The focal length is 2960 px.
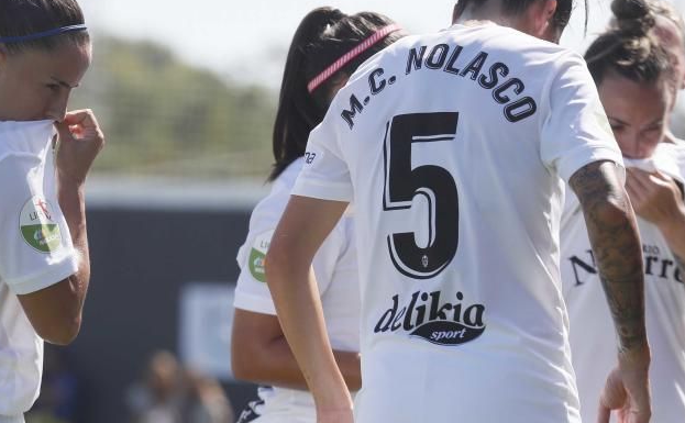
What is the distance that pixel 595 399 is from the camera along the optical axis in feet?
27.4

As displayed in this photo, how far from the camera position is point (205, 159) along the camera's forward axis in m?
33.9

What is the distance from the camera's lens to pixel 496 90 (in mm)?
6137

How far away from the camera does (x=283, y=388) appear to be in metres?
7.63

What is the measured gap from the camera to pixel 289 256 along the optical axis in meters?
6.68

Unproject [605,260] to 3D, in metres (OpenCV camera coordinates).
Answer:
(0.53, 0.10, 5.98)

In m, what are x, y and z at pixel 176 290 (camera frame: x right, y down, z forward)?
(-1.78, 0.85, 31.80)

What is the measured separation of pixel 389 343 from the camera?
6.20 m

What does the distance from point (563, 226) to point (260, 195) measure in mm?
23467

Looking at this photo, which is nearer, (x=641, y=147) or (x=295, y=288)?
(x=295, y=288)

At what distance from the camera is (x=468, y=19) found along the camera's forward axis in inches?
260

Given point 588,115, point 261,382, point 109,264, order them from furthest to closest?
point 109,264 → point 261,382 → point 588,115

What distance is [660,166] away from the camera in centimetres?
834

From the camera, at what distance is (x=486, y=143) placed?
20.0 feet

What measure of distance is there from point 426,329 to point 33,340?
38.6 inches

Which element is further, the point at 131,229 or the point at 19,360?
the point at 131,229

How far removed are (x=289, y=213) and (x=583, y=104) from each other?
3.03ft

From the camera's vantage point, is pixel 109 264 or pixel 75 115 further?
pixel 109 264

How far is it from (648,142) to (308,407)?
4.74ft

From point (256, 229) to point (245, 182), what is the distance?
2571 centimetres

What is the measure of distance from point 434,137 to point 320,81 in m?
1.61

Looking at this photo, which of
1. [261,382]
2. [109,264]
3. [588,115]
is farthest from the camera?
[109,264]

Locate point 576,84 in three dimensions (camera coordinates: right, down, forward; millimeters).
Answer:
(484, -264, 6133)
